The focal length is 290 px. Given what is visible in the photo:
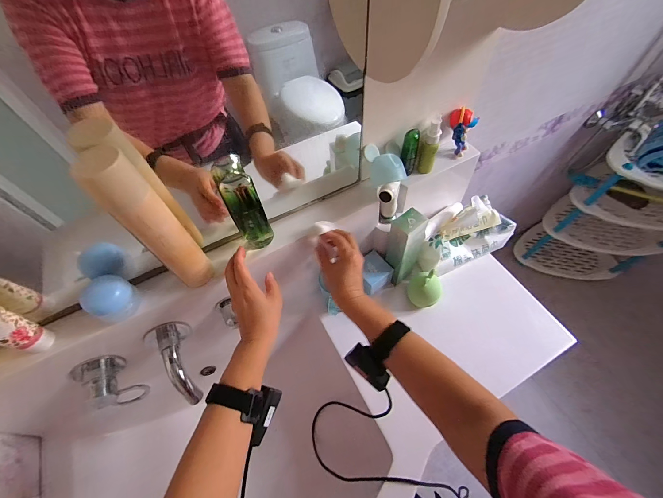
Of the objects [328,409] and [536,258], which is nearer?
[328,409]

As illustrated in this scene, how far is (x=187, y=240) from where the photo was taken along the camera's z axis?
0.394 meters

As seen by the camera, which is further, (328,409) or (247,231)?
(328,409)

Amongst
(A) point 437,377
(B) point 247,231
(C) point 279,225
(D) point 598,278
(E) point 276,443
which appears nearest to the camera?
(A) point 437,377

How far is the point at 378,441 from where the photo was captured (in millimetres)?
521

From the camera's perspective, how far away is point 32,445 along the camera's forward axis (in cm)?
50.7

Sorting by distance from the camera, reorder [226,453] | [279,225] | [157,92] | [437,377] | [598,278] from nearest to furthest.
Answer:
[226,453]
[437,377]
[279,225]
[157,92]
[598,278]

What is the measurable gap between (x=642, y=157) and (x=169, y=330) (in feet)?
5.299

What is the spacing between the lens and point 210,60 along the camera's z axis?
68.8cm

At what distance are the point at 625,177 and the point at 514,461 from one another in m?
1.312

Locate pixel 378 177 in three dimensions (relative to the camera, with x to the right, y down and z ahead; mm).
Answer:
(80, -122, 502)

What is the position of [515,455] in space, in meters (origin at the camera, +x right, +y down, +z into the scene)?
(0.167, 0.187, 0.265)

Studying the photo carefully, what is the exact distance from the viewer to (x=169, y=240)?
0.362 meters

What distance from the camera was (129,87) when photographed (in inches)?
25.10

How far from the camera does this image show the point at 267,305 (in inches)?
16.17

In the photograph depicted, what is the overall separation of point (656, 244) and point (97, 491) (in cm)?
206.6

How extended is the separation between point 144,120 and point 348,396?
2.554ft

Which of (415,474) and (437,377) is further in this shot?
(415,474)

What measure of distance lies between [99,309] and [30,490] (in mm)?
368

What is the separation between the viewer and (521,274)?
61.98 inches

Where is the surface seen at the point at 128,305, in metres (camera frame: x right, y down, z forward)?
(-0.285, 0.080, 0.410)

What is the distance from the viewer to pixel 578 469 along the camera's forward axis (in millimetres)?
246

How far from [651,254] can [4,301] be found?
6.981ft
